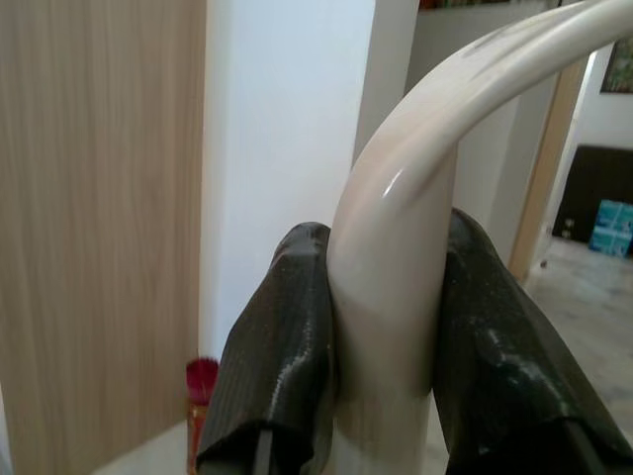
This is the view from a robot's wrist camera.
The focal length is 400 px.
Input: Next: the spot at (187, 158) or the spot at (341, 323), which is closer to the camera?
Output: the spot at (341, 323)
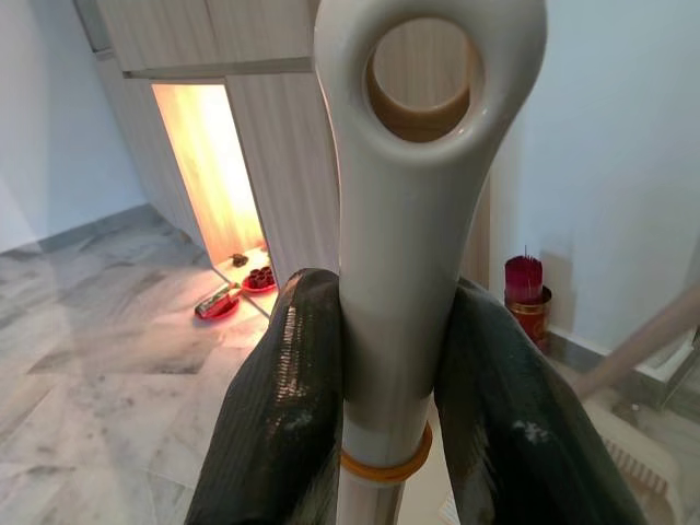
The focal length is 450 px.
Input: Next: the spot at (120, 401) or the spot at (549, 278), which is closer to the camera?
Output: the spot at (549, 278)
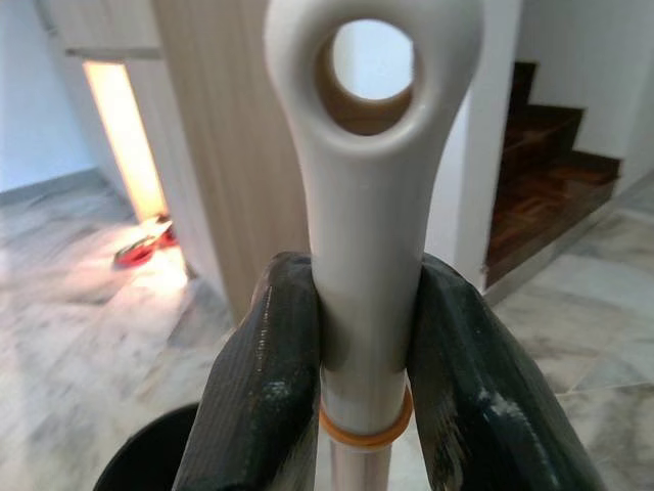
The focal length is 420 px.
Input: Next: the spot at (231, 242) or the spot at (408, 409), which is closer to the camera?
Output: the spot at (408, 409)
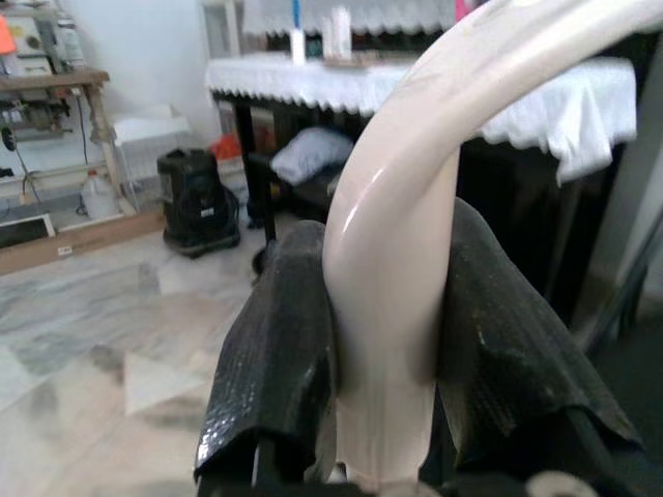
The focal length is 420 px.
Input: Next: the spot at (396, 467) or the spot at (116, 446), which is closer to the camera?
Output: the spot at (396, 467)
